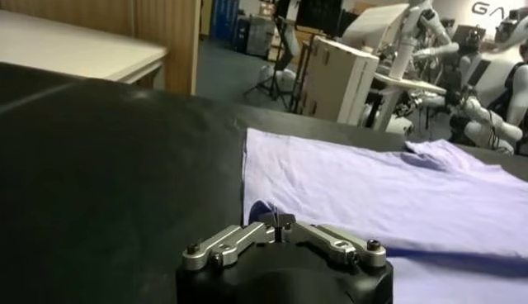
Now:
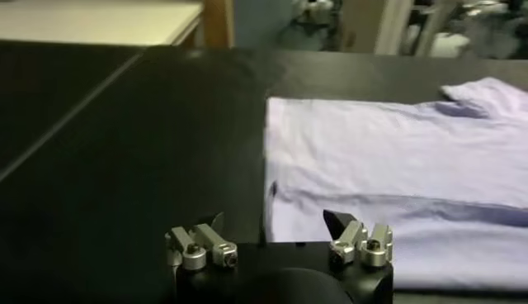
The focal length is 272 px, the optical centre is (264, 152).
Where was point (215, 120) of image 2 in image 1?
[143, 181]
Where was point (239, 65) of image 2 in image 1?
[193, 114]
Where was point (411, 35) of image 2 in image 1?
[365, 112]
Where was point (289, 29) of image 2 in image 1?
[254, 90]
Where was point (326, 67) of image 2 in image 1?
[293, 130]
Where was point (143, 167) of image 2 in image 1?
out of view
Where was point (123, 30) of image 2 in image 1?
[62, 57]
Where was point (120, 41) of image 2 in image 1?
[51, 67]
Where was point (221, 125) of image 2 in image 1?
[149, 190]
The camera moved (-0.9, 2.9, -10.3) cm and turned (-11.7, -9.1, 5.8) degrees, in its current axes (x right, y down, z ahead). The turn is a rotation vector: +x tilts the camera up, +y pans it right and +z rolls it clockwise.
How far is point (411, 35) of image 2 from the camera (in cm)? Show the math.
Match in image 1: (365, 112)
Lens distortion: small
With the camera's turn undone = (365, 112) rotated by (11.7, 9.1, -5.8) degrees = (417, 33)
Parallax in x = 417 - 411 = 6 px, too small to triangulate
Depth ≈ 263.4 cm
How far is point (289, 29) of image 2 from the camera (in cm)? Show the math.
Match in image 1: (254, 90)
Lens distortion: small
With the camera's turn undone = (254, 90) rotated by (11.7, 9.1, -5.8) degrees = (289, 26)
Parallax in y = 26 - 29 = -3 px, too small to triangulate
Depth ≈ 350.6 cm
